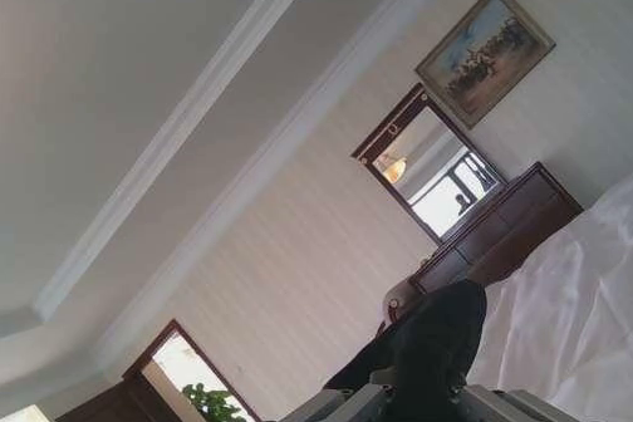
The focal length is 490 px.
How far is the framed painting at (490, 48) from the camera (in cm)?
320.7
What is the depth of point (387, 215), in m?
3.821
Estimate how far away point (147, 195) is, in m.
3.248
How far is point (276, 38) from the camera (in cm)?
291.3
